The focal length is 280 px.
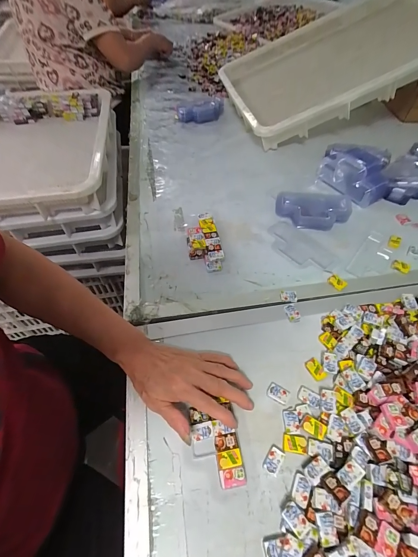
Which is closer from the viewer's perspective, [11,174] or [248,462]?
[248,462]

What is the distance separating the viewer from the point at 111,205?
578mm

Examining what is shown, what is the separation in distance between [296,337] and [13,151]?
844mm

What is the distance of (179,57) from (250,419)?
47.86 inches

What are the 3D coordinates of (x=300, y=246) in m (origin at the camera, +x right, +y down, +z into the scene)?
(0.168, -0.059, 0.521)

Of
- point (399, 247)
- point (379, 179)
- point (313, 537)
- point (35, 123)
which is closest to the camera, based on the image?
point (313, 537)

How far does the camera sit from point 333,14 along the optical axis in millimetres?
826

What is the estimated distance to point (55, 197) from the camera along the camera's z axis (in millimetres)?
505

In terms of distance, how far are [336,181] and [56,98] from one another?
72.1 cm

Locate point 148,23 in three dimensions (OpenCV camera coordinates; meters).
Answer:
(-0.286, -1.209, 1.343)

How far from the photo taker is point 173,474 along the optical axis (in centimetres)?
31.3

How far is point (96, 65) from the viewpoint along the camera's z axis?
36.26 inches

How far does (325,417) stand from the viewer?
0.339 m

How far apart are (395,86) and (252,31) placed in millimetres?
812

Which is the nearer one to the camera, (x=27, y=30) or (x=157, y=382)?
(x=157, y=382)

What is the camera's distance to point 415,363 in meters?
0.350

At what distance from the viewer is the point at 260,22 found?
1.156 meters

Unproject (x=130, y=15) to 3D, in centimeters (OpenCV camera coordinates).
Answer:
(-39.9, -132.9, 143.2)

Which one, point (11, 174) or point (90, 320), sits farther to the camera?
point (11, 174)

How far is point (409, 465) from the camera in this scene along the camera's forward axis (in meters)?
0.298

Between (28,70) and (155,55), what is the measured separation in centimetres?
53.8

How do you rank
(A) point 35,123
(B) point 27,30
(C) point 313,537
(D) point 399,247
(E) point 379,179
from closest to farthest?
(C) point 313,537, (D) point 399,247, (E) point 379,179, (A) point 35,123, (B) point 27,30

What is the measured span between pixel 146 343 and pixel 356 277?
0.359 m
